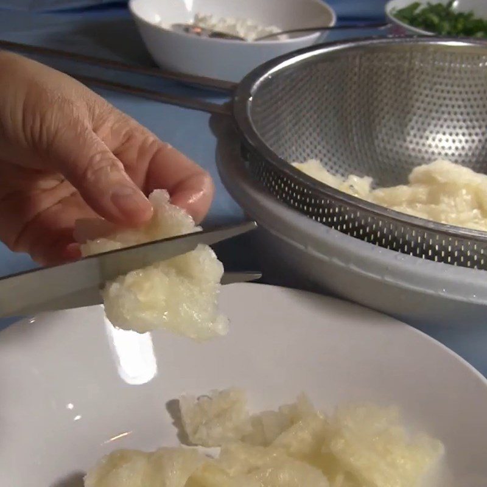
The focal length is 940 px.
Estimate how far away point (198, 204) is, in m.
0.499
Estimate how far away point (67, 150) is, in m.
0.466
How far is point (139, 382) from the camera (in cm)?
51.6
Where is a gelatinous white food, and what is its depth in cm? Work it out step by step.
Position in the image: (164, 280)
Edges: (133, 229), (202, 339)
Apparent size = √((202 - 133)² + (339 - 229)²) = 130 px
True size ≈ 6.2 cm
Depth = focal length · true size / apparent size = 940 · 6.2 / 130 = 44.8 cm
